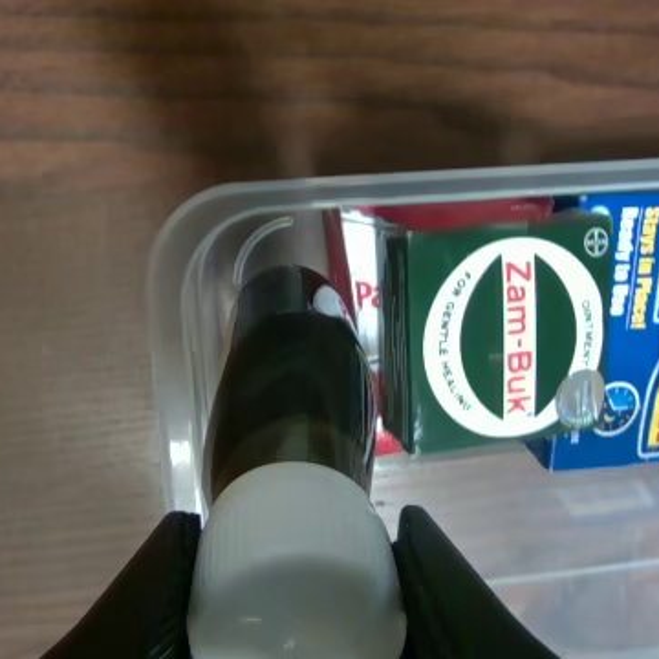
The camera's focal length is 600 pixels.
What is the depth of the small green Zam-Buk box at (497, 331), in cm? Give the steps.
Physical span ≈ 6.1 cm
Edge pixels: (385, 331), (603, 331)
Apparent span = 603 − 385 = 218 px
Depth = focal length × physical span ÷ apparent span = 600 × 6.1 ÷ 218 = 16.8 cm
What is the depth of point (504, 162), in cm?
21.8
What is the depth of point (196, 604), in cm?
7.4
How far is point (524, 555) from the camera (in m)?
0.264
